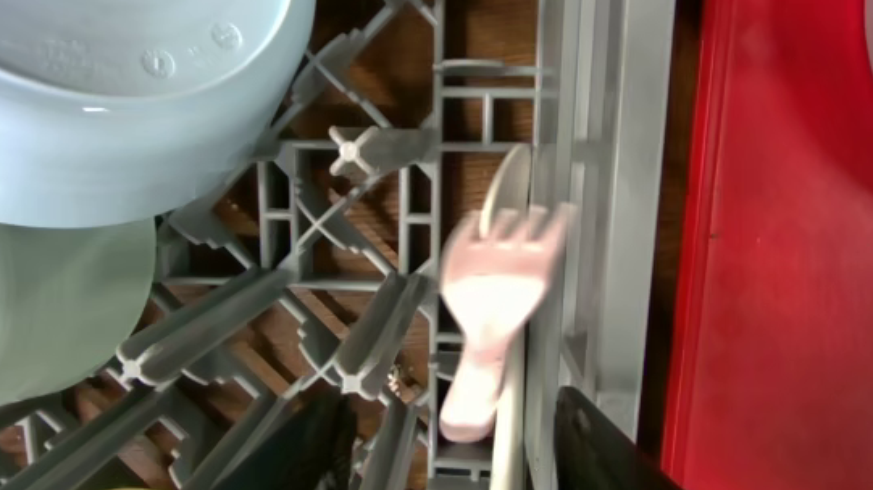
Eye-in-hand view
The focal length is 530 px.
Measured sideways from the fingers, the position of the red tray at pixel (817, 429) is 14.8 cm to the right.
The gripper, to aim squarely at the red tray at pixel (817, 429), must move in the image down.
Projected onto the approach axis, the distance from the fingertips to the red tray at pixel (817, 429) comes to 8.2 cm.
